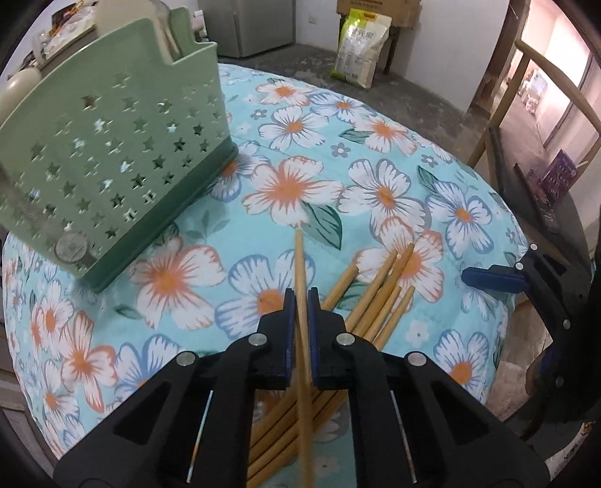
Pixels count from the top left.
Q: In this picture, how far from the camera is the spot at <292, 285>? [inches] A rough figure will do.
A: 5 in
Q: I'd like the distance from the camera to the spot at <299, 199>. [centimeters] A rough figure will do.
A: 16 cm
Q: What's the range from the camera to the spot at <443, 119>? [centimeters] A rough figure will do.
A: 108 cm
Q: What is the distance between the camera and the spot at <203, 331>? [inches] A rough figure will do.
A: 5 in
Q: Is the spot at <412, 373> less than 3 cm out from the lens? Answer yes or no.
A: No
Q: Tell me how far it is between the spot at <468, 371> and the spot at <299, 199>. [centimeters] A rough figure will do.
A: 17 cm
